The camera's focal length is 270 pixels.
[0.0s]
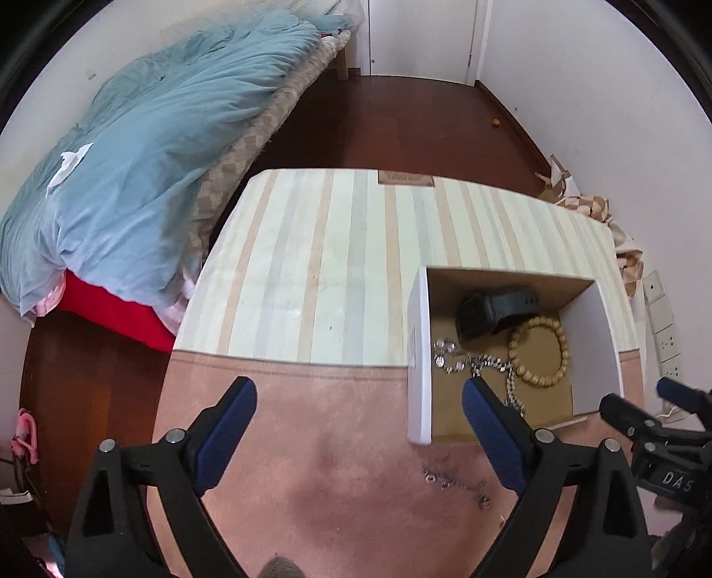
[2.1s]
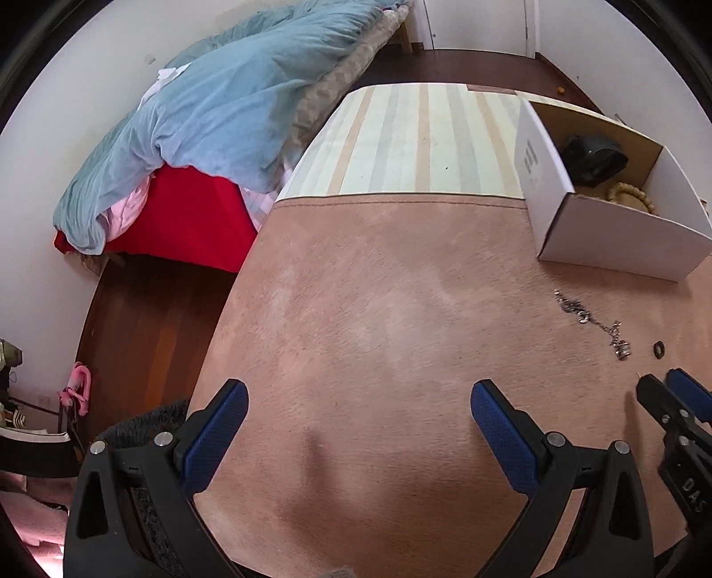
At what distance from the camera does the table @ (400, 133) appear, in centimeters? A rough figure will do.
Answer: 26 cm
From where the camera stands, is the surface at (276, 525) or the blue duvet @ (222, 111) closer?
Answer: the surface at (276, 525)
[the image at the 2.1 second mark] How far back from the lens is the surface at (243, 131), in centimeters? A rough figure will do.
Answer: 26 cm
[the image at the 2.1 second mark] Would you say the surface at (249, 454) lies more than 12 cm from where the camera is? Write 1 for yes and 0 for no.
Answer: 1
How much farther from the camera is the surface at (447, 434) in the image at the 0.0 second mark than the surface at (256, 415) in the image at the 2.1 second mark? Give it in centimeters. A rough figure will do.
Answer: 3 cm
